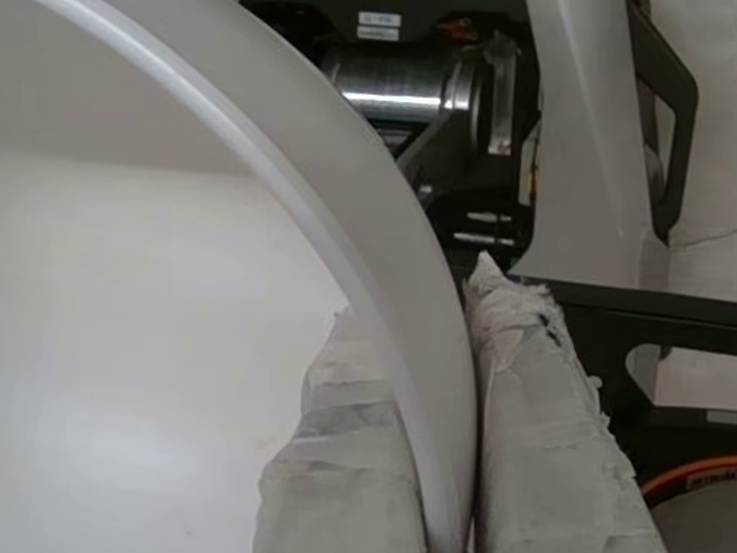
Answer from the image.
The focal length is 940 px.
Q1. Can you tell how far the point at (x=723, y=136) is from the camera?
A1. 108.4 centimeters

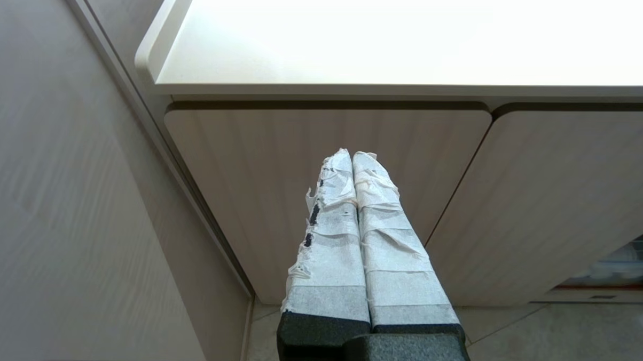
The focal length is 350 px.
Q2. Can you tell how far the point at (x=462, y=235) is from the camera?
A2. 68.7 centimeters

